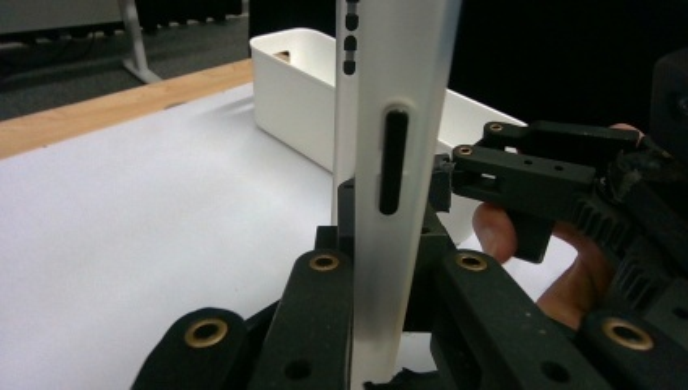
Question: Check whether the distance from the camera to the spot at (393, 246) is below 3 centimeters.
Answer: Nope.

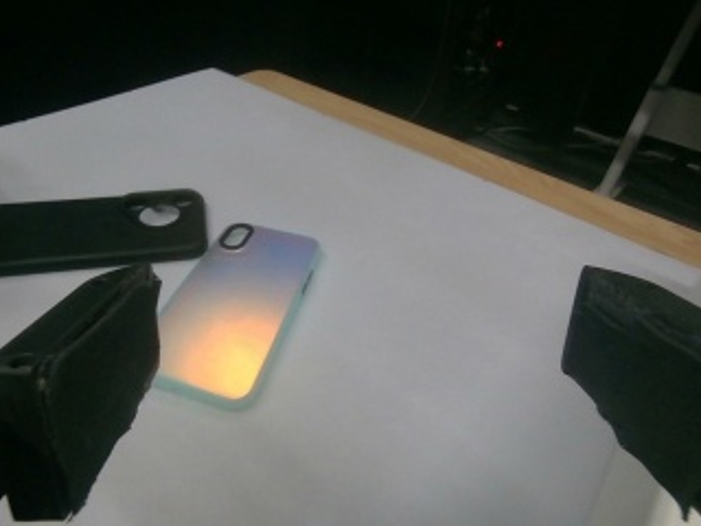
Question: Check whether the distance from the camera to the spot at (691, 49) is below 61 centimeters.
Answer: Nope.

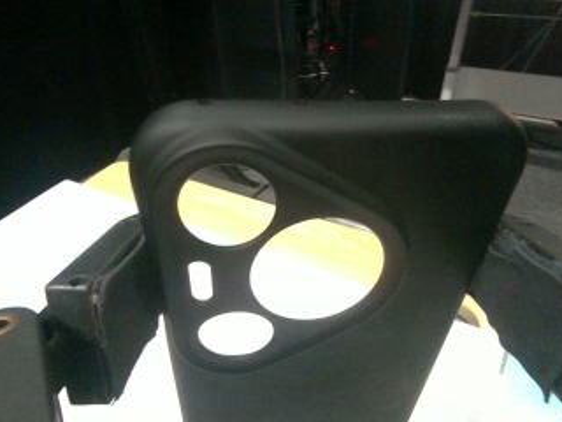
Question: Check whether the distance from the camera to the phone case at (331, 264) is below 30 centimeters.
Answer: Nope.

